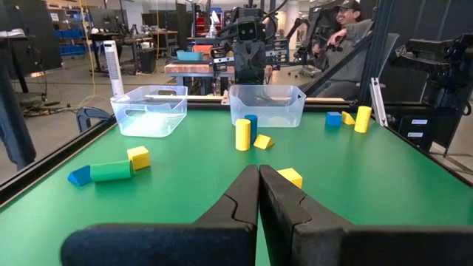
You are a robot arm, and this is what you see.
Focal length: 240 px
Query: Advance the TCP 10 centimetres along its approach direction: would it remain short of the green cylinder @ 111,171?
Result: Yes
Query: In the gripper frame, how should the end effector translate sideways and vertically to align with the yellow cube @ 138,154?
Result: Left by 19.5 centimetres; down by 12.7 centimetres
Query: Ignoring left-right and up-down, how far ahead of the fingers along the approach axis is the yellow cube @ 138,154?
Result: ~30.5 centimetres
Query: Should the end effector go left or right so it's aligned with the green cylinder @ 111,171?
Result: Left
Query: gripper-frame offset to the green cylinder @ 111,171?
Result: Left by 22.5 centimetres; down by 13.8 centimetres; forward by 25.9 centimetres
